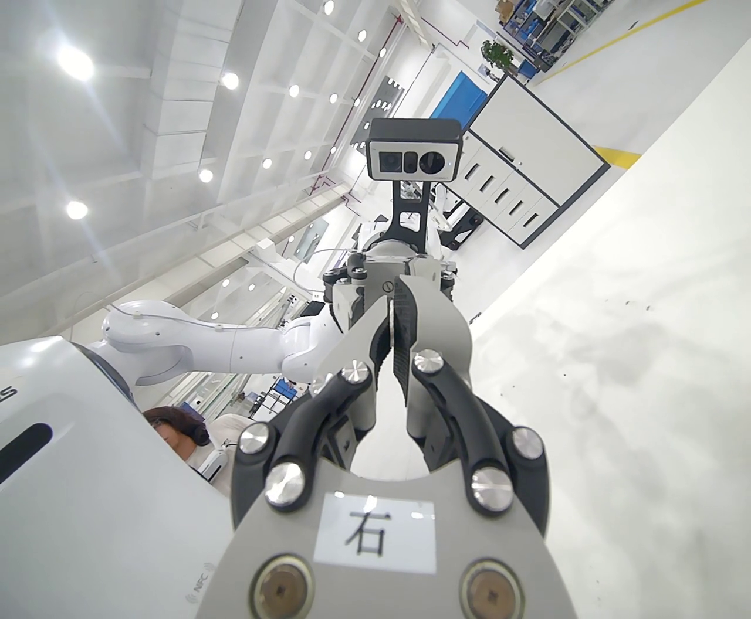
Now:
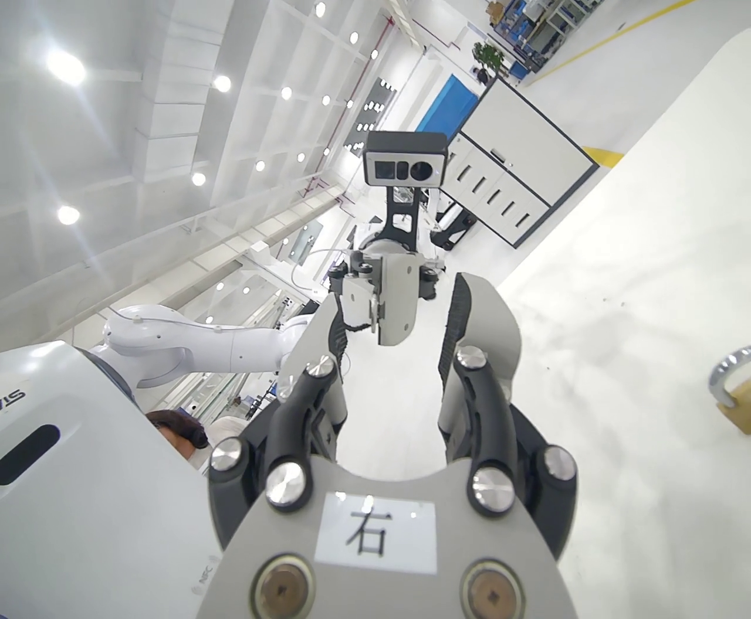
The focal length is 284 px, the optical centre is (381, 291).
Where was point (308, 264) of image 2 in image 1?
[313, 263]
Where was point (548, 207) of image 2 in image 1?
[557, 207]
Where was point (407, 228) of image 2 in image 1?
[415, 227]
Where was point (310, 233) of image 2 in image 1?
[316, 231]
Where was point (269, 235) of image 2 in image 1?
[274, 233]
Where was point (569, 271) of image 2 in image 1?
[588, 275]
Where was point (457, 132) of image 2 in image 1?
[466, 130]
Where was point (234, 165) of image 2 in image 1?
[241, 163]
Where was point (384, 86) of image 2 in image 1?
[392, 84]
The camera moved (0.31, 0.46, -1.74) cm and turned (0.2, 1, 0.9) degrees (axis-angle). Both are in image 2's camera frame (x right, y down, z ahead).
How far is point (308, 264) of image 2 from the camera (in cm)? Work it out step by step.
Match in image 1: (313, 263)
Lens distortion: small
With the camera's turn undone = (313, 263) rotated by (-0.2, -1, -0.9) degrees = (307, 265)
Shift in x = 307 - 308 = -1 px, too small to triangulate
Depth ≈ 540.6 cm
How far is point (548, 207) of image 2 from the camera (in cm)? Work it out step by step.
Match in image 1: (557, 207)
Lens distortion: small
With the camera's turn undone = (557, 207) rotated by (-0.2, -1, -0.9) degrees = (549, 206)
Shift in x = 549 - 548 = 1 px, too small to triangulate
Depth ≈ 188.3 cm
